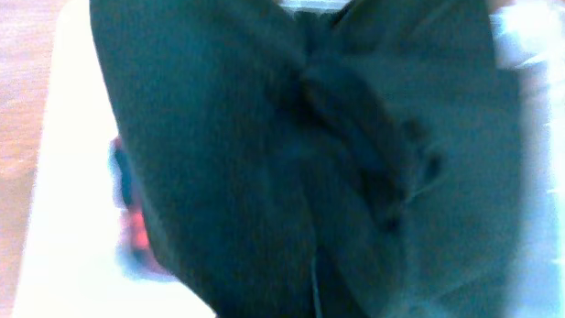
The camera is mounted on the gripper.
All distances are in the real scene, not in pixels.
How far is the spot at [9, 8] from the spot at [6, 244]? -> Around 28.8 cm
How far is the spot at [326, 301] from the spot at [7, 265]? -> Around 44.0 cm
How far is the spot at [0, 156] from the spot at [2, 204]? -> Around 5.8 cm
